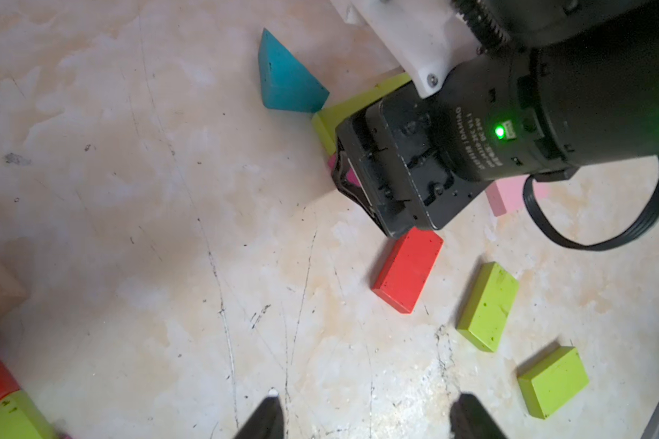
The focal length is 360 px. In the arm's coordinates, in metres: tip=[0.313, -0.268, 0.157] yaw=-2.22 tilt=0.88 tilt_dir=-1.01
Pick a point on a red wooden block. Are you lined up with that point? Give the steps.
Red wooden block: at (406, 270)
Going straight down, the gripper lands at: (275, 376)
Gap right in the image ≈ 0.085 m
Gap up in the image ≈ 0.063 m
Image right, in the arm's axes = (cos(yaw), sin(yaw)) = (cos(-2.22), sin(-2.22)) = (-0.605, -0.797)
Image up, in the arm's axes = (-sin(yaw), cos(yaw)) = (0.797, -0.605)
Move = gap right * image right + gap up * image up = 0.085 * (-0.605, -0.797) + 0.063 * (0.797, -0.605) = (-0.001, -0.106) m
Goal = tip + move = (0.313, -0.268) + (-0.001, -0.106) = (0.312, -0.374) m
Length of the move = sqrt((-0.001)^2 + (-0.106)^2) = 0.106 m
Lined up (within 0.02 m)? 0.106 >= 0.02, so no
